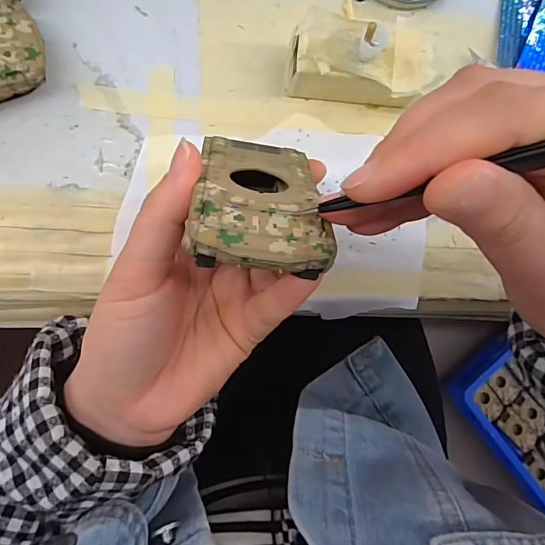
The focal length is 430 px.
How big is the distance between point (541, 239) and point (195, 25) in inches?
9.36

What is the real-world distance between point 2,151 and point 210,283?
0.149 meters

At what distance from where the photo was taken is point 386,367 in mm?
431

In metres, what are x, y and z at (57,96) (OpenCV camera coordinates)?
(-0.127, -0.105, 0.247)

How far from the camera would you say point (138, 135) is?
25.2 cm

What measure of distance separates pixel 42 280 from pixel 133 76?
0.431 ft

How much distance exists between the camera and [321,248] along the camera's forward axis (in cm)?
14.2

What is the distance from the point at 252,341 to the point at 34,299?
0.127m

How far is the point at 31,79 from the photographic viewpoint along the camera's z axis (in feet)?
0.746

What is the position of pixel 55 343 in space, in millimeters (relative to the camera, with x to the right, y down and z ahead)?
(-103, 32, 207)

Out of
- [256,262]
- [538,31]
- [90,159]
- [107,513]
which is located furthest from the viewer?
[538,31]

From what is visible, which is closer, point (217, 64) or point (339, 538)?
point (339, 538)

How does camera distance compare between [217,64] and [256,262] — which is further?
[217,64]

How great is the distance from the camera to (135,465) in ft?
0.623

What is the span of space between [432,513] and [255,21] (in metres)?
0.299

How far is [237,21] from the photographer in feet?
0.858

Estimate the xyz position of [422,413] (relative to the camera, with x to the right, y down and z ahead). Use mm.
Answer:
(146, 135, 437)

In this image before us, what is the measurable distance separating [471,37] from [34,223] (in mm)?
295

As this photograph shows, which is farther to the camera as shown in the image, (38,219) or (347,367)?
(347,367)

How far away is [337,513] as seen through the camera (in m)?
0.240

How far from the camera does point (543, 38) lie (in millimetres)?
276

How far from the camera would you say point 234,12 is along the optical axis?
0.859ft

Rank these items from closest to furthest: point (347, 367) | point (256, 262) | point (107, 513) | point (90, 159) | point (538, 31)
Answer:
point (256, 262) → point (107, 513) → point (90, 159) → point (538, 31) → point (347, 367)
